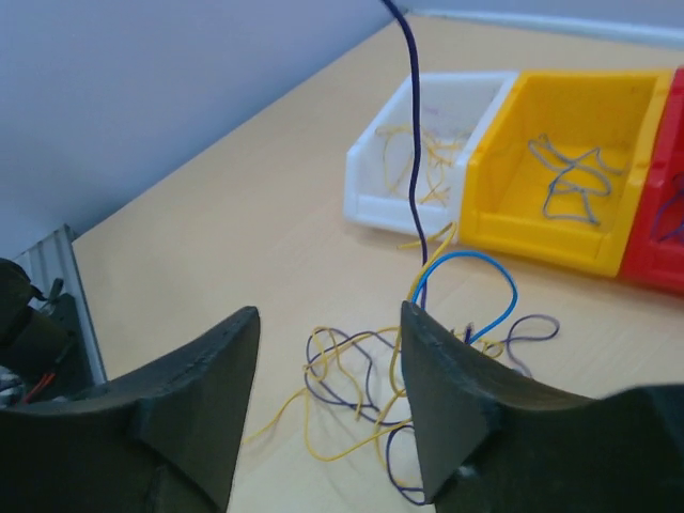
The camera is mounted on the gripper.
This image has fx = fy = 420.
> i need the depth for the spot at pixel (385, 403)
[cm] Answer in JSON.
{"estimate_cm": 31.9}
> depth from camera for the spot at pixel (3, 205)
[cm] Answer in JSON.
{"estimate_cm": 62.7}
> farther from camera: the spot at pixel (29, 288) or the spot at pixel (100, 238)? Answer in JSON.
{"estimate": "spot at pixel (100, 238)"}
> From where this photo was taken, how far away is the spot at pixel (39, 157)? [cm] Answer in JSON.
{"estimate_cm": 62.1}
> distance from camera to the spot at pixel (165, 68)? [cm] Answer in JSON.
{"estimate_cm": 65.3}
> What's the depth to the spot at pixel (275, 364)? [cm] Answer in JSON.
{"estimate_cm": 37.4}
